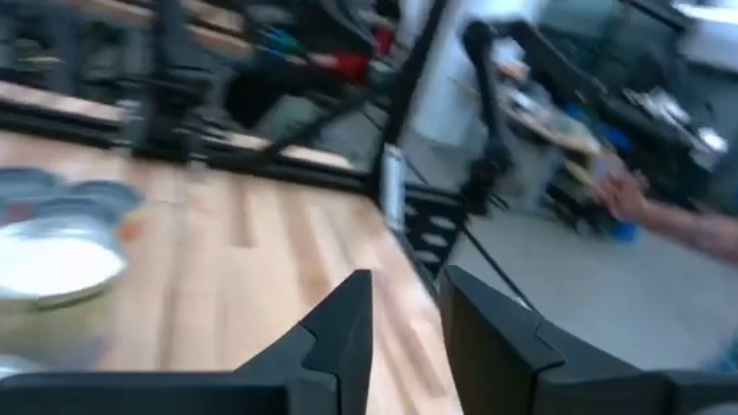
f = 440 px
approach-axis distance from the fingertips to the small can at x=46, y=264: 0.11 meters
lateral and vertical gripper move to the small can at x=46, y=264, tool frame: left 0.18 meters, down 0.05 meters
